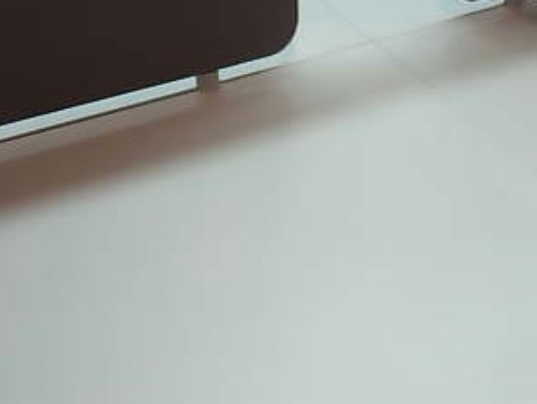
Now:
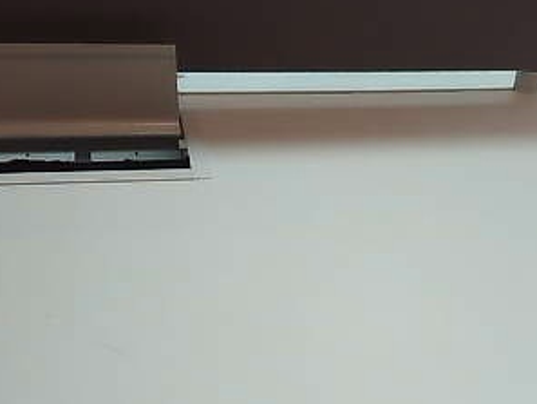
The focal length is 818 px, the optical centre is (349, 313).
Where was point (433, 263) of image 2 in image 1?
[143, 320]
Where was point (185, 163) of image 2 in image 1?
out of view
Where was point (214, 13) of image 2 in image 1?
out of view
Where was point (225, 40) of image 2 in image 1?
out of view
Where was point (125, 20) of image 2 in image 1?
out of view
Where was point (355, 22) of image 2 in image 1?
[28, 75]
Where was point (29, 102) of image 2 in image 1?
out of view
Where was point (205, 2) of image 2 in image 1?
out of view
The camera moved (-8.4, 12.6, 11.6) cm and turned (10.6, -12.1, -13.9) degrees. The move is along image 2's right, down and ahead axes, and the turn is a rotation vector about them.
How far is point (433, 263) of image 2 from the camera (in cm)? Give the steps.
Match in image 1: (143, 320)
Lens distortion: small
Corrected for the turn = (143, 320) rotated by (-10.6, 12.1, 13.9) degrees = (303, 441)
Parallax in y = 441 - 263 = 178 px
Pixels from centre = 441 - 313 = 128 px
Depth = (focal length * move down - pixels from centre * move ahead) / parallax = (818 * 12.6 - 128 * 11.6) / 178 = (10306.8 - 1484.8) / 178 = 8822 / 178 = 49.6 cm
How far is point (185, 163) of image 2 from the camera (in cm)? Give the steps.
Match in image 1: out of view, so can't triangulate
Depth ~ 57.9 cm
